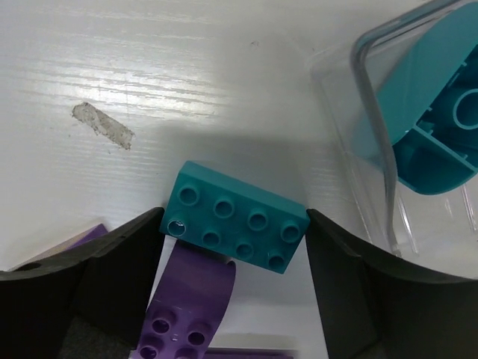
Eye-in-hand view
The teal brick near [218, 212] has a width of 35 millimeters.
The physical length of the teal brick near [218, 212] comes to roughly 61 millimeters.
Measured in 3D, the distance from the purple brick near [187, 310] to the teal brick near [218, 212] is 44 millimeters.
